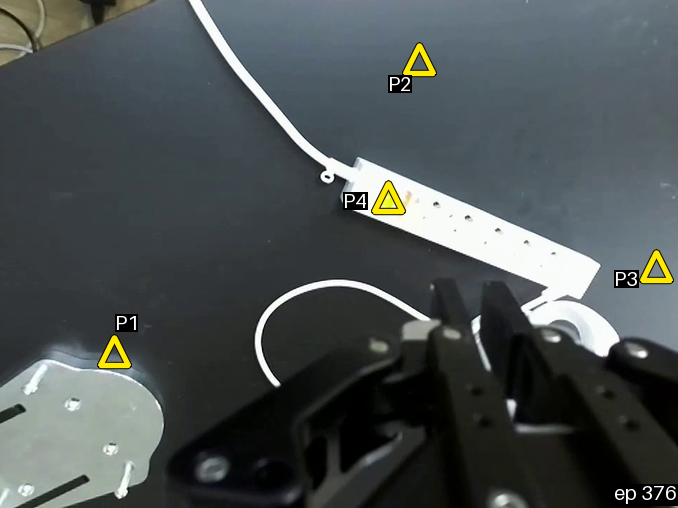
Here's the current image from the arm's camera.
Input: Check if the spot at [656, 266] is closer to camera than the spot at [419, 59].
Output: no
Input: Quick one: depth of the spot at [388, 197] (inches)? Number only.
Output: 21.3
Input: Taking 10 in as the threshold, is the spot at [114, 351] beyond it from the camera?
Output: yes
